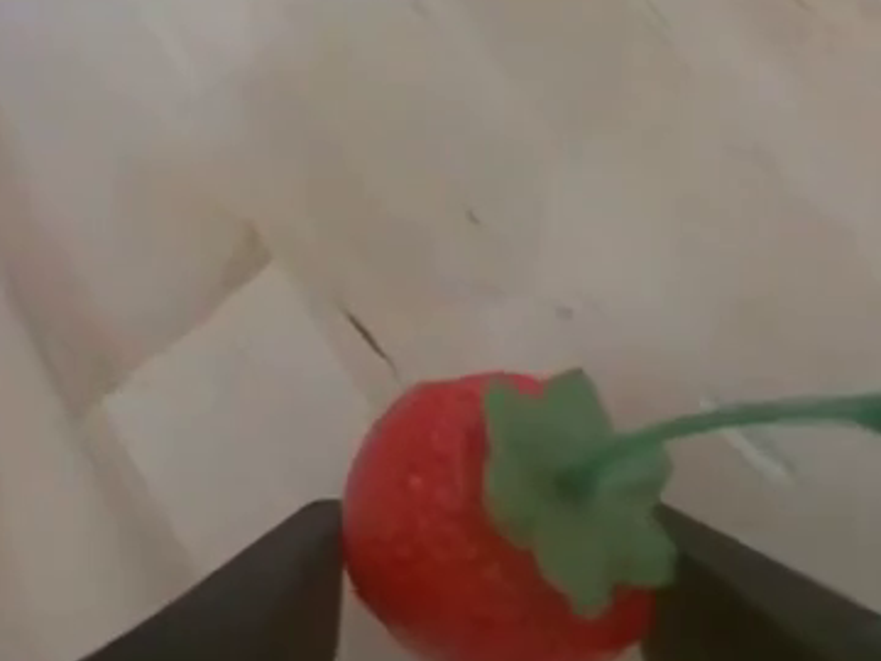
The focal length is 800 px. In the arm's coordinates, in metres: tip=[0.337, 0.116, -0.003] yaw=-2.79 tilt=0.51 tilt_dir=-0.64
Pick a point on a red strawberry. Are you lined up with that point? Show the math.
Red strawberry: at (463, 544)
Going straight down, the gripper lands at: (495, 524)
Gap right in the picture: about 0.001 m
Gap up in the picture: about 0.000 m
Picture right, in the arm's axes = (cos(yaw), sin(yaw)) = (cos(-2.79), sin(-2.79)) = (-0.939, -0.344)
Picture up, in the arm's axes = (-sin(yaw), cos(yaw)) = (0.344, -0.939)
Move = gap right * picture right + gap up * picture up = 0.001 * (-0.939, -0.344) + 0.000 * (0.344, -0.939) = (-0.001, 0.000) m
Target = tip + move = (0.337, 0.116) + (-0.001, 0.000) = (0.336, 0.116) m
Length of the move = sqrt((-0.001)^2 + 0.000^2) = 0.001 m
Lined up (within 0.02 m)? 0.001 < 0.02, so yes
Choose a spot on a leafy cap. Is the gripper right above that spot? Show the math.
Leafy cap: at (625, 544)
Going straight down, the gripper lands at: (495, 524)
Gap right in the picture: about 0.018 m
Gap up in the picture: about 0.000 m
Picture right, in the arm's axes = (cos(yaw), sin(yaw)) = (cos(-2.79), sin(-2.79)) = (-0.939, -0.344)
Picture up, in the arm's axes = (-sin(yaw), cos(yaw)) = (0.344, -0.939)
Move = gap right * picture right + gap up * picture up = 0.018 * (-0.939, -0.344) + 0.000 * (0.344, -0.939) = (-0.017, -0.006) m
Target = tip + move = (0.337, 0.116) + (-0.017, -0.006) = (0.320, 0.110) m
Length of the move = sqrt((-0.017)^2 + (-0.006)^2) = 0.018 m
Lined up (within 0.02 m)? 0.018 < 0.02, so yes
